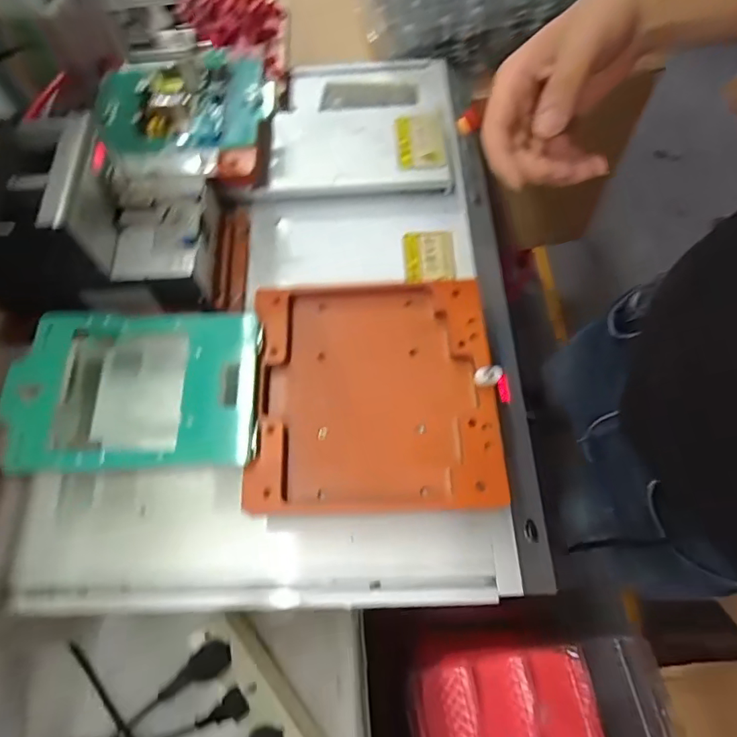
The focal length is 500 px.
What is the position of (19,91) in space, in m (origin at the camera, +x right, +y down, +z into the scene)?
(-0.459, -0.364, 0.638)

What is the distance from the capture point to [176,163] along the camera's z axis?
0.514 m

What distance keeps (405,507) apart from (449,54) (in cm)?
60.3

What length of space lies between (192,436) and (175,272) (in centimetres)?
15.6

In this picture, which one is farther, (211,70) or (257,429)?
(211,70)

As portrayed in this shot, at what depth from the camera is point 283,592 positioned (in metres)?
0.403

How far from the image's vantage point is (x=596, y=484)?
0.650 metres

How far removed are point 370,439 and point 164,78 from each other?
44.5 cm

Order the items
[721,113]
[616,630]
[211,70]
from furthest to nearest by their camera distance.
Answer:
[721,113], [616,630], [211,70]

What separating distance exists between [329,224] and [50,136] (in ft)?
0.919

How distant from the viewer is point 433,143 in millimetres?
567

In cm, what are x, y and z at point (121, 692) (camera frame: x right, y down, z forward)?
(-24.2, 31.6, 47.4)

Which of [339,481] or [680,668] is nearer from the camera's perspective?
[339,481]

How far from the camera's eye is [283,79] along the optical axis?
0.613m

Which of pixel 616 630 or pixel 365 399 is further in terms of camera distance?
pixel 616 630

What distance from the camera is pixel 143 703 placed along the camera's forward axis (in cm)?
46.5

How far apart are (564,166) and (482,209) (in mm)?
264

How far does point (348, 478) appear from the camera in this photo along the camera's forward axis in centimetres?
38.9

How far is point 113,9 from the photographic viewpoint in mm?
396

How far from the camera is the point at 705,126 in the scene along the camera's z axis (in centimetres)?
174.0

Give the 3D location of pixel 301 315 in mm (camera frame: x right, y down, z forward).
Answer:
(-62, -48, 449)

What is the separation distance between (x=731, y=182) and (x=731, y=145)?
12.2cm

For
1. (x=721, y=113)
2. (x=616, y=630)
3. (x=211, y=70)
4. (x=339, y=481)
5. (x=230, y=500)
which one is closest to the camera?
(x=339, y=481)
